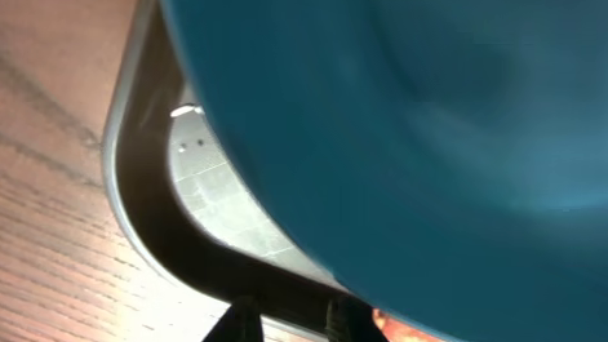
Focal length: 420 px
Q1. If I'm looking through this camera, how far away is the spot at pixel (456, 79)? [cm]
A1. The camera is 11.9 centimetres from the spot at pixel (456, 79).

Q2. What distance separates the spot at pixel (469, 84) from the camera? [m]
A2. Roughly 0.120 metres.

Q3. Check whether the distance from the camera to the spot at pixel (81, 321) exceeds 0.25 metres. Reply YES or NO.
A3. NO

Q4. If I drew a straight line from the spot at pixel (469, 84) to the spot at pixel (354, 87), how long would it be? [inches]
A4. They're about 1.3 inches apart.

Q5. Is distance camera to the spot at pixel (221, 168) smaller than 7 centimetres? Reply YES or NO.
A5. NO

